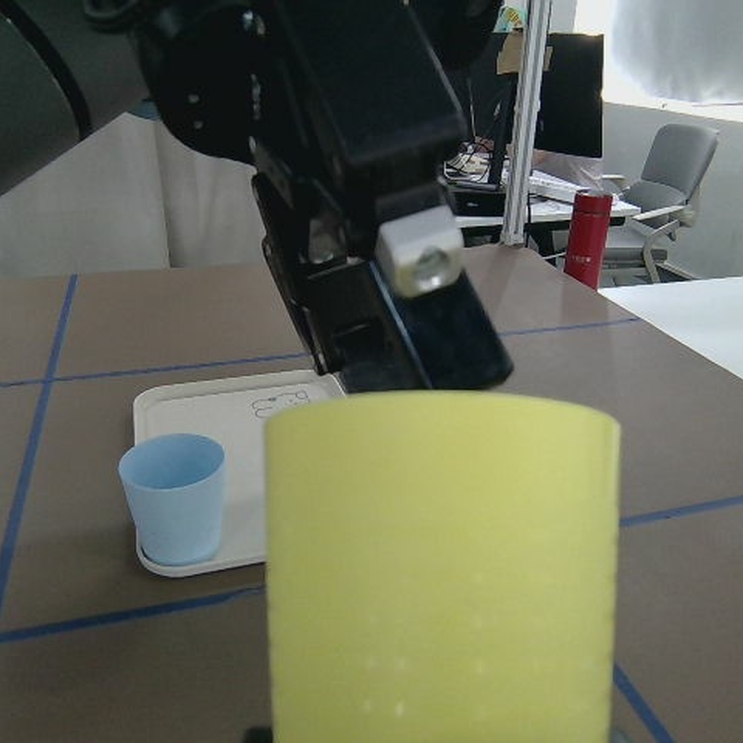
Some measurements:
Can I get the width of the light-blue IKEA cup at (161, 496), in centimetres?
around 6.7 centimetres
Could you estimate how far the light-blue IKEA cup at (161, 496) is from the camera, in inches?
around 19.8 inches
